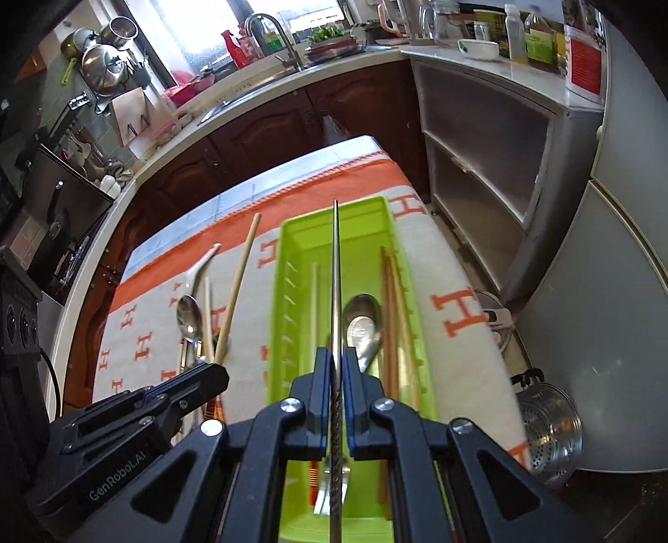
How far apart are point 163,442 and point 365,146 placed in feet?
1.557

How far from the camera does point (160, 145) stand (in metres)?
0.871

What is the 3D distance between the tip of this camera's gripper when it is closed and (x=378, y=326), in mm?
95

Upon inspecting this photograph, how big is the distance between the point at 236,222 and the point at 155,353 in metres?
0.247

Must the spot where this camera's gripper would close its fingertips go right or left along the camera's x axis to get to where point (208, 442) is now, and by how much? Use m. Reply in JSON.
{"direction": "left", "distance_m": 0.038}

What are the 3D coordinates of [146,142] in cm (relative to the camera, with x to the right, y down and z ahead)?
(-89.7, -69.2, 81.6)

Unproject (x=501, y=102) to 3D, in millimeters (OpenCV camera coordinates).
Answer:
(348, -388, 340)

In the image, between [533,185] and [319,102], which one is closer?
[533,185]

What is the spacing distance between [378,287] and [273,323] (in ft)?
0.345

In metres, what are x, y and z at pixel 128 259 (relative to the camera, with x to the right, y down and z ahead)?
(-0.677, -0.093, 0.632)

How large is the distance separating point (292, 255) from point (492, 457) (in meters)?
0.253

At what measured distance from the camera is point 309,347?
23.3 centimetres

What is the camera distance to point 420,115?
2.531ft

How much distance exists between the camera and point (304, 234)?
282mm

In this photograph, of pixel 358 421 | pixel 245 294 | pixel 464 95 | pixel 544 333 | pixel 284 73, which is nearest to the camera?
pixel 358 421

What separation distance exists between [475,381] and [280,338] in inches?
6.50

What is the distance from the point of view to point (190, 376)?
123 mm

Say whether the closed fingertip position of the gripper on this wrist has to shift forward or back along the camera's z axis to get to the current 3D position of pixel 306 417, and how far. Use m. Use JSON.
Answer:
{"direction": "back", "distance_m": 0.053}

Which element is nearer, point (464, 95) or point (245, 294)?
point (245, 294)

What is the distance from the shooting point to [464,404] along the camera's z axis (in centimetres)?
16.6

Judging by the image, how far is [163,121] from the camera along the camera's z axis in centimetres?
86.4

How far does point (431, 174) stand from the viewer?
3.008 ft

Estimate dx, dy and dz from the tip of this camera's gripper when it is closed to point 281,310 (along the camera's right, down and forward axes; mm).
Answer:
(-48, -16, 93)

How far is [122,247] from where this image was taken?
0.612 meters

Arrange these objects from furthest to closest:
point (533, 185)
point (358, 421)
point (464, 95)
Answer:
point (464, 95)
point (533, 185)
point (358, 421)

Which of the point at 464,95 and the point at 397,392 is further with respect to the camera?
the point at 464,95

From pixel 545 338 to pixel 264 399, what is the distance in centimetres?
70.2
